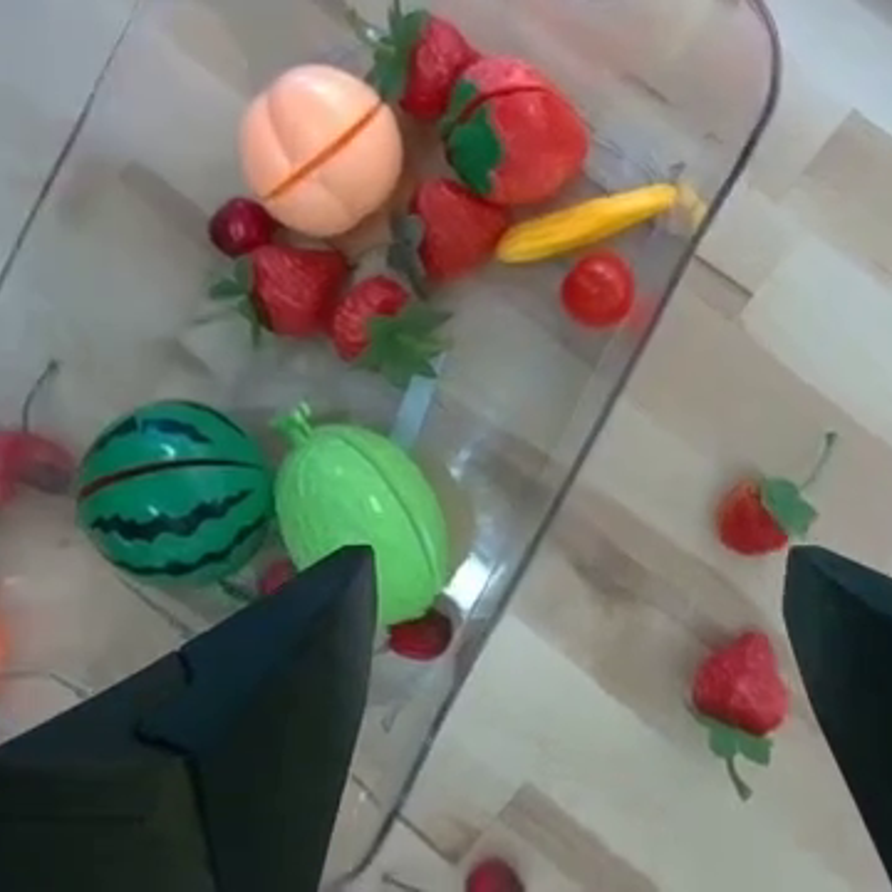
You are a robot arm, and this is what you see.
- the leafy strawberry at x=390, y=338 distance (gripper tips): 18.7 cm
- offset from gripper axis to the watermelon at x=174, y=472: 11.8 cm to the left, 3.9 cm down
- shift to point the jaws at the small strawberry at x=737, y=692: 5.8 cm to the right, 11.5 cm down
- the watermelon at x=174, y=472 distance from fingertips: 18.1 cm
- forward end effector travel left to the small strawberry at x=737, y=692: 12.5 cm
